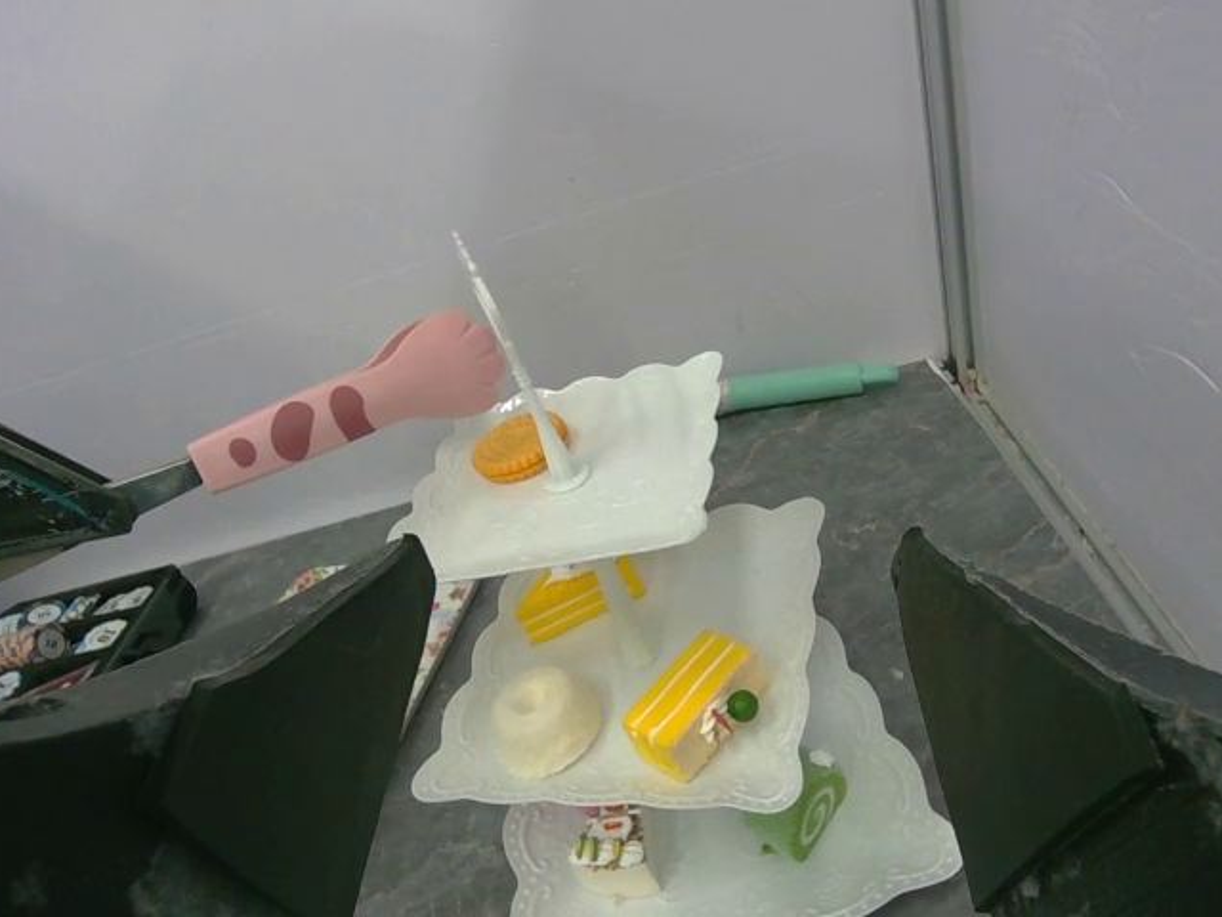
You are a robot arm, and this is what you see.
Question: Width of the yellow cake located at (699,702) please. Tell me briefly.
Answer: For the yellow cake located at (699,702), the width is 40 mm.

